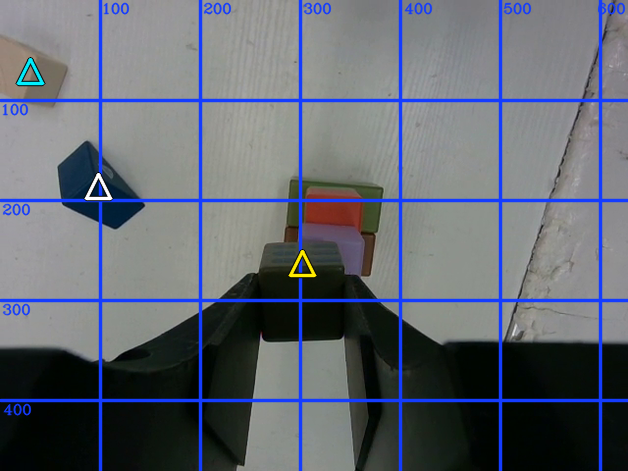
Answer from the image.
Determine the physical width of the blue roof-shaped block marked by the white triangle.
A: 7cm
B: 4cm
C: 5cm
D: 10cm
B
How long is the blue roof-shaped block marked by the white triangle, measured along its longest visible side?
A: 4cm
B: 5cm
B
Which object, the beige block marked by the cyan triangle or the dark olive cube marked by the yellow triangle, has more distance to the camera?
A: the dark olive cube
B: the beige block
B
